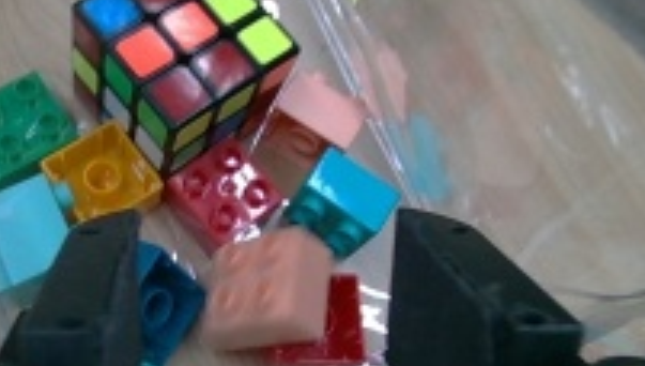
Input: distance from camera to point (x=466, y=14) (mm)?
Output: Approximately 342 mm.
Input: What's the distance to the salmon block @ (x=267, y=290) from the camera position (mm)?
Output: It's about 228 mm away.
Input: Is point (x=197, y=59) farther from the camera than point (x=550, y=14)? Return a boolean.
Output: false
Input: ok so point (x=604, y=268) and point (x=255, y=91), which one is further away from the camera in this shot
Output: Looks like point (x=604, y=268).
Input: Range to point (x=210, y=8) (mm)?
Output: Approximately 234 mm.
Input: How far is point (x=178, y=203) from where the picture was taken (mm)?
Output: 250 mm.
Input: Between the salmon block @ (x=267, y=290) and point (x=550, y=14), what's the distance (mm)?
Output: Estimated: 213 mm.
